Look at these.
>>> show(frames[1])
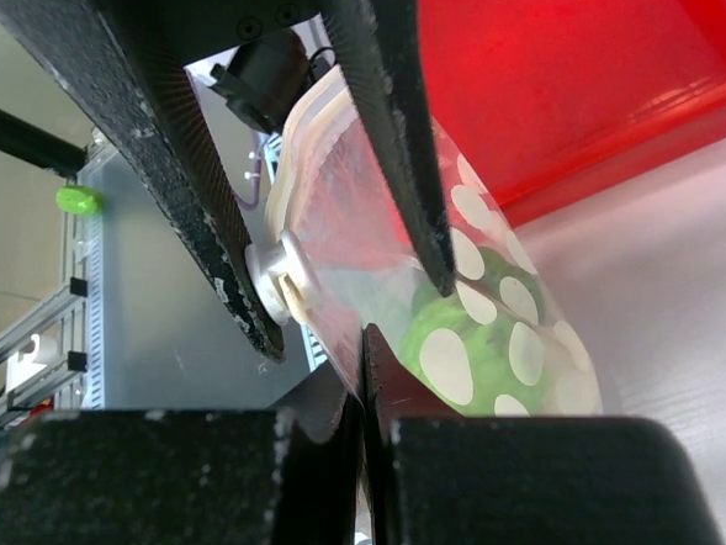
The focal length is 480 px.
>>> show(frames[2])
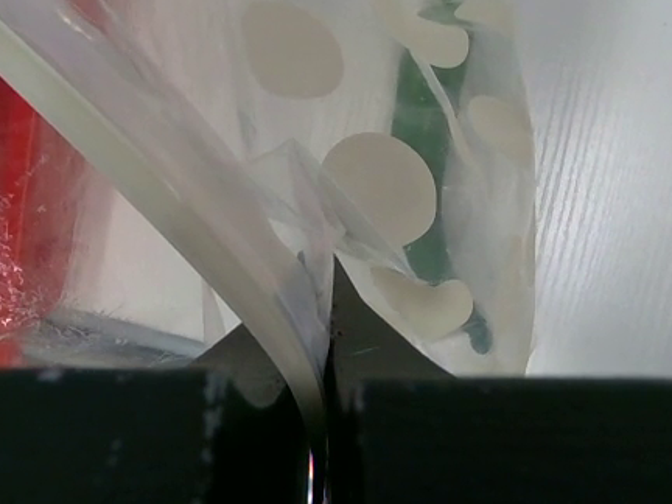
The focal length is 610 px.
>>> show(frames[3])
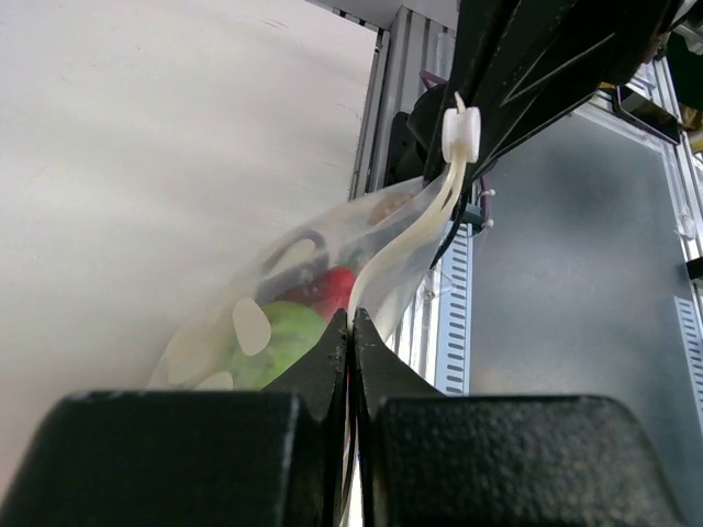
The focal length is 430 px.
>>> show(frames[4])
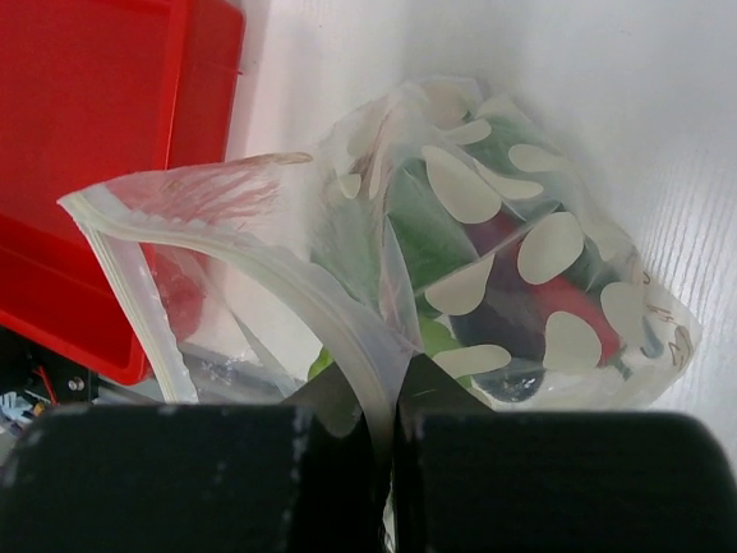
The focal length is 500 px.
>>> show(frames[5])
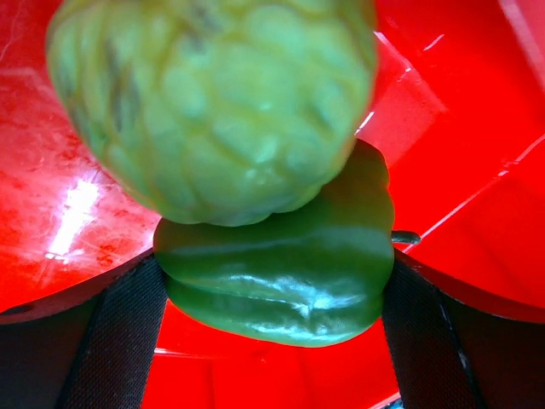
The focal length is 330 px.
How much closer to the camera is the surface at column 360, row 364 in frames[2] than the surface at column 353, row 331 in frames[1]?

45 mm.

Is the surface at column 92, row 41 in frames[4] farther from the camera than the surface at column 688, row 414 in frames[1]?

Yes.

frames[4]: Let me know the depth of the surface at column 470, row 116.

About 285 mm.

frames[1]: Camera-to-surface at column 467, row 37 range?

About 481 mm.

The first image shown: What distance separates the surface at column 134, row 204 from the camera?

About 730 mm.

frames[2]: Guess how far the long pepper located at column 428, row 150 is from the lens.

About 323 mm.

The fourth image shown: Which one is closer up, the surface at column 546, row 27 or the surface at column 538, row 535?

The surface at column 538, row 535.

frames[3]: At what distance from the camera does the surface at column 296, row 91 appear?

About 504 mm.

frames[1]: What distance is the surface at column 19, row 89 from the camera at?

About 943 mm.

